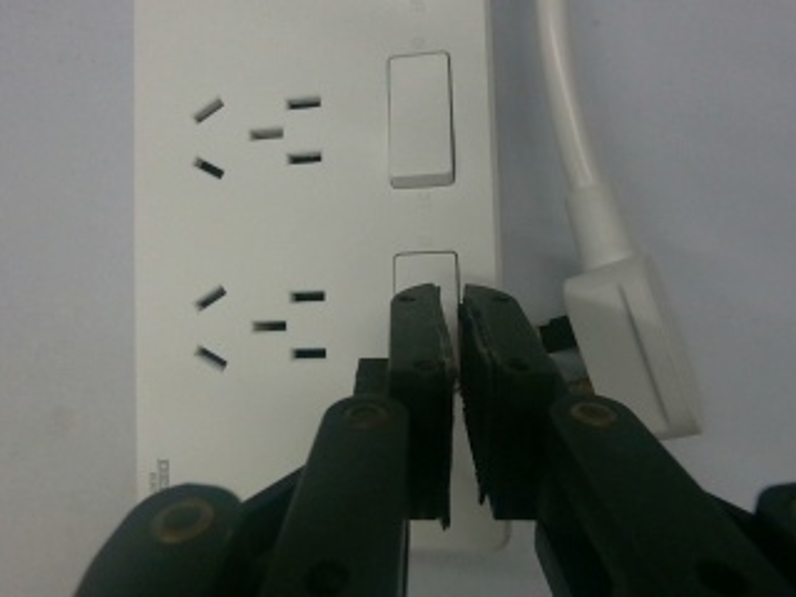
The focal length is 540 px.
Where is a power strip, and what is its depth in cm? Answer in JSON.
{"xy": [317, 103], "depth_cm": 12.4}
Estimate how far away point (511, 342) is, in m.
0.077
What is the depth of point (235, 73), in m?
0.125
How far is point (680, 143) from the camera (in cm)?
13.2
